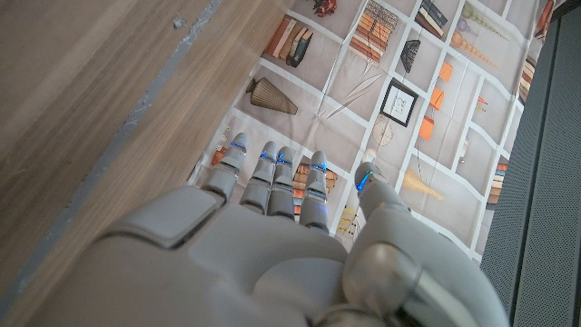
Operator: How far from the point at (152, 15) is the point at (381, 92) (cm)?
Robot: 54.4
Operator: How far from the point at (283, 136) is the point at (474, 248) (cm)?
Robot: 62.3
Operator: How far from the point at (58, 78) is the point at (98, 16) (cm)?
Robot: 4.3
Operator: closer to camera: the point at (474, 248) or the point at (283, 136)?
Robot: point at (283, 136)
